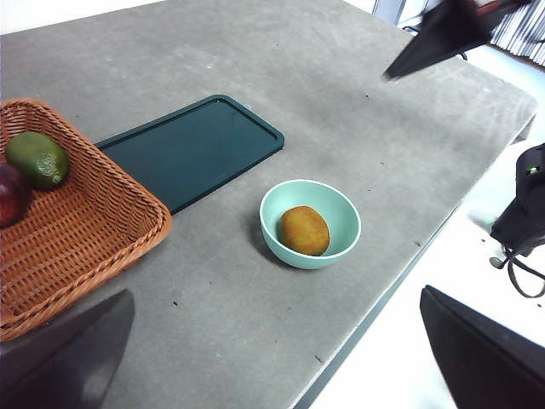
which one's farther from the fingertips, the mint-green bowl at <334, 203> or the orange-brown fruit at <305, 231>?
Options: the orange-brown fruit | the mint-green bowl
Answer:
the mint-green bowl
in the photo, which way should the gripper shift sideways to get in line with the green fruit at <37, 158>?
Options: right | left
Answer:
left
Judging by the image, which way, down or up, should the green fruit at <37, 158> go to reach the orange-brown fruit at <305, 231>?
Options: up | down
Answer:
down
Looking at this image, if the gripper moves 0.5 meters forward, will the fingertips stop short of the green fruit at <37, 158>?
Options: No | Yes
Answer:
No
